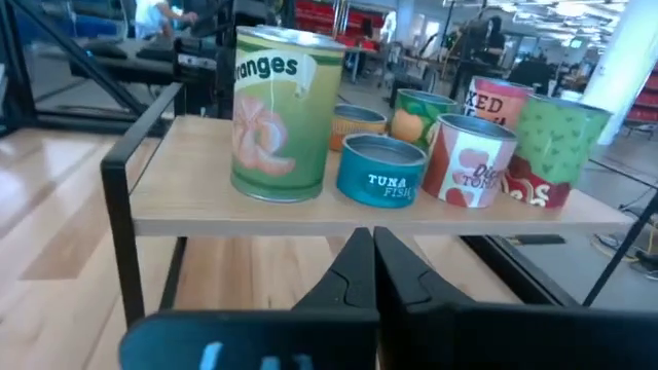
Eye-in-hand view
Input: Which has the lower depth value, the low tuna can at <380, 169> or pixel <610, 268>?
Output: Pretty sure it's the low tuna can at <380, 169>.
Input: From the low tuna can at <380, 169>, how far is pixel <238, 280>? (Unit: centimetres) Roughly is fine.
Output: ~23 cm
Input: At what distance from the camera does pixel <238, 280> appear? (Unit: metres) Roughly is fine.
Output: 0.37 m.
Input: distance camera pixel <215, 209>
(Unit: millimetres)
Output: 216 mm or so.
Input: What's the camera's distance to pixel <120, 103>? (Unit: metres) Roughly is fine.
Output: Its depth is about 0.73 m.
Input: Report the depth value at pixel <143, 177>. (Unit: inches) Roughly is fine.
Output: 9 in.
